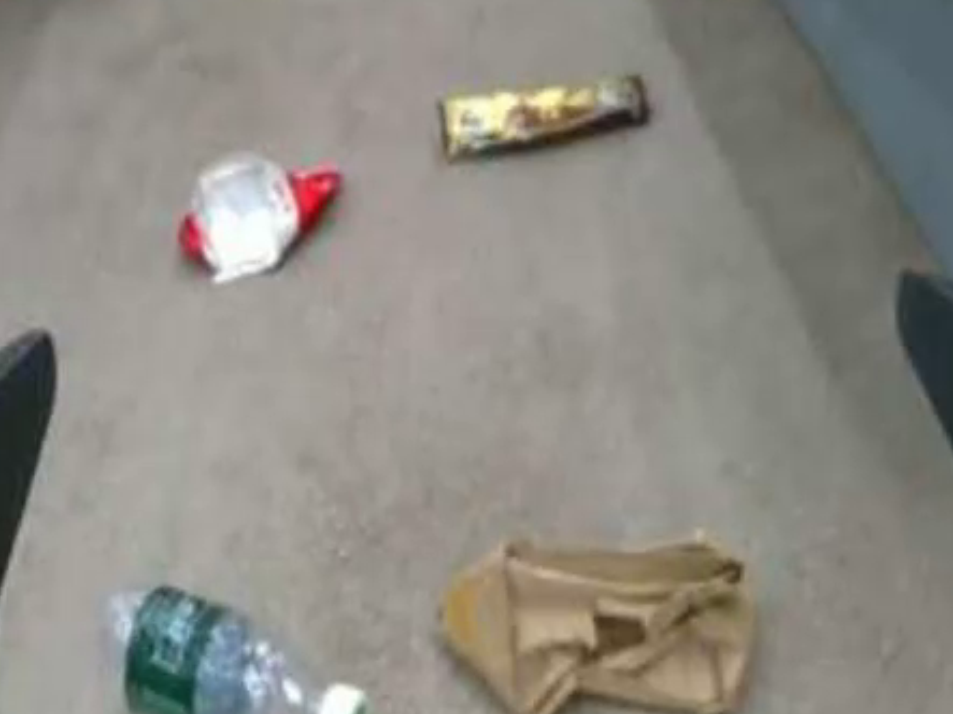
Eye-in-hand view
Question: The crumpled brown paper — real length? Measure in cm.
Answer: ~17.8 cm

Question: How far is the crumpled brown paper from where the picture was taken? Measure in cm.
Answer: ~59.9 cm

